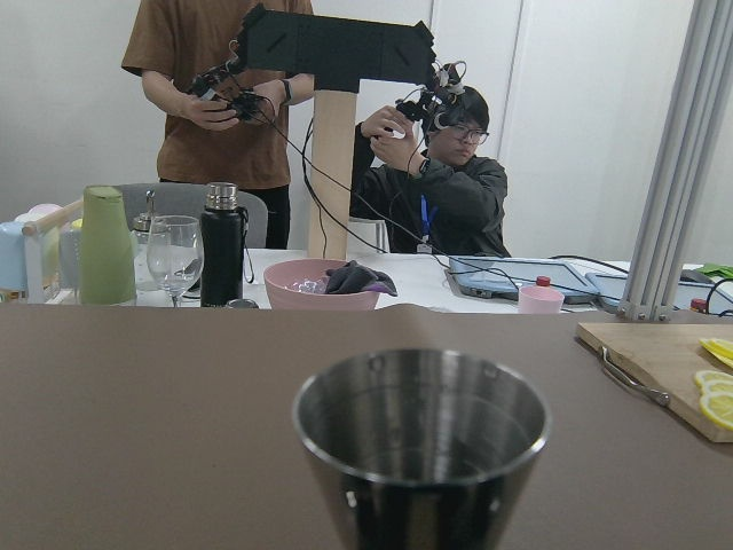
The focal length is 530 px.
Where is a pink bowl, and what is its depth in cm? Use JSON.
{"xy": [283, 274], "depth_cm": 92.2}
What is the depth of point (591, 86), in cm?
268.4
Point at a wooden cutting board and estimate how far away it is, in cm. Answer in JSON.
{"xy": [660, 355], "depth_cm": 60.7}
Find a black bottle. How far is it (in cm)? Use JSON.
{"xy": [222, 218], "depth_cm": 86.3}
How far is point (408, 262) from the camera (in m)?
1.36
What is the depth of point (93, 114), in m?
2.36
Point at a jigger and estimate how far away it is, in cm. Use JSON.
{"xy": [424, 440], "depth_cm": 19.4}
